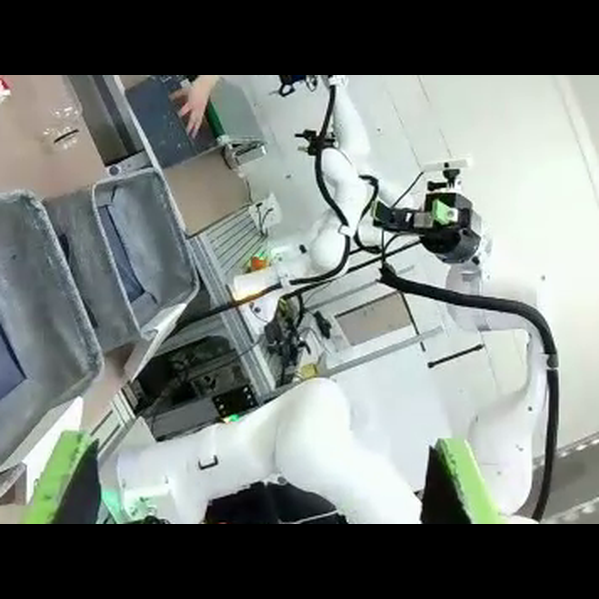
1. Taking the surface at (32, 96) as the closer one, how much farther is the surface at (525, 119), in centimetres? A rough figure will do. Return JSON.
{"result_cm": 221}
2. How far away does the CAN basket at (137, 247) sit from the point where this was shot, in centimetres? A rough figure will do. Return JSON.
{"result_cm": 100}
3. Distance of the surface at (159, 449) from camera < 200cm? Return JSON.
{"result": true}
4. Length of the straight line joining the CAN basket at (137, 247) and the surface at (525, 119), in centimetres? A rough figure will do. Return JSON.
{"result_cm": 271}
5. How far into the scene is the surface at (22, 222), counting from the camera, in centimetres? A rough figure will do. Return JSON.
{"result_cm": 60}
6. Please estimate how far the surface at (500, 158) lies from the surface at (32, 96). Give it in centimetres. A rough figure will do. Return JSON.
{"result_cm": 276}
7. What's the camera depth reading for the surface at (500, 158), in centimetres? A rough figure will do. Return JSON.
{"result_cm": 313}
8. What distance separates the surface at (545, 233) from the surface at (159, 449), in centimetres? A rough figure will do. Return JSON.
{"result_cm": 282}
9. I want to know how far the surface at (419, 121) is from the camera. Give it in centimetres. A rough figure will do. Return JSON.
{"result_cm": 310}
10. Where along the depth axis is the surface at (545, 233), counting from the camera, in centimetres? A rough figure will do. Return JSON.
{"result_cm": 321}
